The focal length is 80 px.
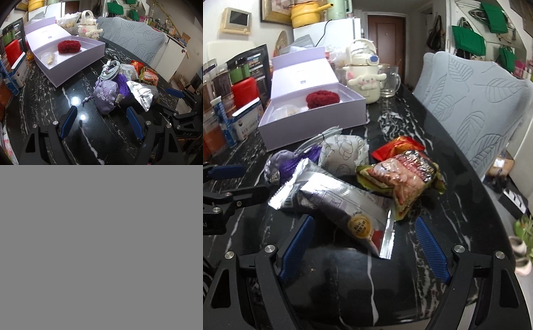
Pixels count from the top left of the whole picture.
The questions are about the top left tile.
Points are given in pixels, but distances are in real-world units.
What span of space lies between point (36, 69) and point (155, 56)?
1.735 meters

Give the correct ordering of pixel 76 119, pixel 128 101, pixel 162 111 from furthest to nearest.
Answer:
pixel 128 101 > pixel 76 119 > pixel 162 111

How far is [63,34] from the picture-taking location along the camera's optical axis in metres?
0.310

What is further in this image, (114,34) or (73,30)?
(114,34)

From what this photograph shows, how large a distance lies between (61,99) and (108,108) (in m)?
0.109

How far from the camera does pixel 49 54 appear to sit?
21.3cm

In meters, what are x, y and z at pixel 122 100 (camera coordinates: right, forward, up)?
(0.035, 0.125, -0.024)

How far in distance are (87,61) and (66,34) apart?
0.856ft

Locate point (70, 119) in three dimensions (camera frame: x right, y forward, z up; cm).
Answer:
(-3.9, 8.7, -4.3)

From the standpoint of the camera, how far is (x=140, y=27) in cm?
37.9

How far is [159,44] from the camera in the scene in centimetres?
29.7

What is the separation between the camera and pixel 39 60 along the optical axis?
0.164 metres

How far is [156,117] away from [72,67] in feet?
0.839

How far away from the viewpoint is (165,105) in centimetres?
10.2

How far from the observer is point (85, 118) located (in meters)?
0.140

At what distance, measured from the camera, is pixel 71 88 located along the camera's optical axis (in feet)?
0.604

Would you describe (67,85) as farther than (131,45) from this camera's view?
No
